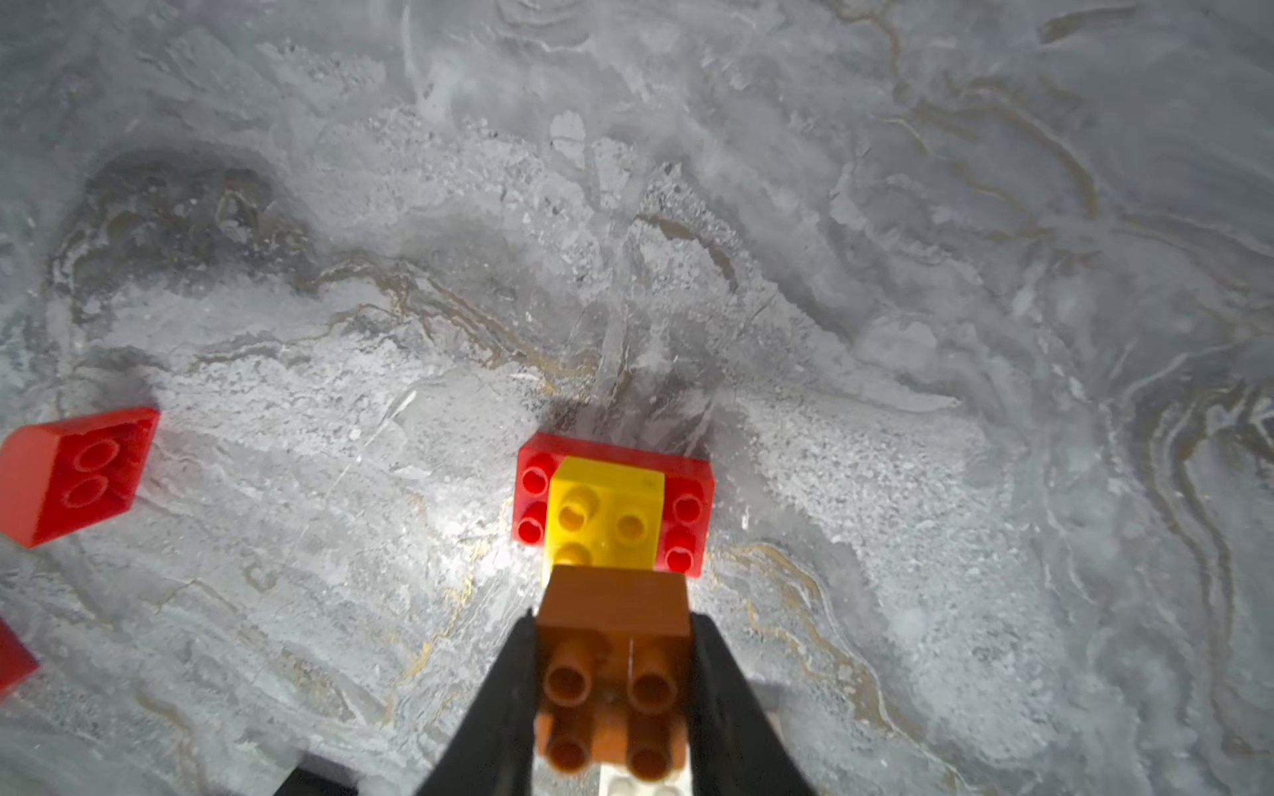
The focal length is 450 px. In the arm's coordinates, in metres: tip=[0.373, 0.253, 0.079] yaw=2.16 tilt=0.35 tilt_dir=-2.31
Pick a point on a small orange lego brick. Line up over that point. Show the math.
Small orange lego brick: pixel (612, 620)
Going straight down, the gripper lands at: (620, 643)
Offset right in the picture ≈ -0.001 m
Offset up in the picture ≈ 0.010 m
Picture right, in the arm's axes = (cos(yaw), sin(yaw)) = (cos(2.16), sin(2.16)) = (-0.556, 0.831)
Picture up, in the arm's axes = (-sin(yaw), cos(yaw)) = (-0.831, -0.556)
Move = offset right · picture right + offset up · picture up = -0.001 · (-0.556, 0.831) + 0.010 · (-0.831, -0.556) = (-0.008, -0.006) m
Target = tip + move = (0.373, 0.253) + (-0.008, -0.006) = (0.365, 0.247) m
Length of the move = √((-0.008)² + (-0.006)²) = 0.010 m
Lined up already (within 0.02 m)? 0.010 < 0.02, so yes
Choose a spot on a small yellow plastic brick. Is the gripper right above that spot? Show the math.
Small yellow plastic brick: pixel (604, 499)
Going straight down, the gripper lands at: (620, 643)
Offset right in the picture ≈ -0.008 m
Offset up in the picture ≈ 0.017 m
Picture right, in the arm's axes = (cos(yaw), sin(yaw)) = (cos(2.16), sin(2.16)) = (-0.556, 0.831)
Picture up, in the arm's axes = (-sin(yaw), cos(yaw)) = (-0.831, -0.556)
Move = offset right · picture right + offset up · picture up = -0.008 · (-0.556, 0.831) + 0.017 · (-0.831, -0.556) = (-0.010, -0.016) m
Target = tip + move = (0.373, 0.253) + (-0.010, -0.016) = (0.363, 0.237) m
Length of the move = √((-0.010)² + (-0.016)²) = 0.019 m
Lined up (within 0.02 m)? 0.019 < 0.02, so yes
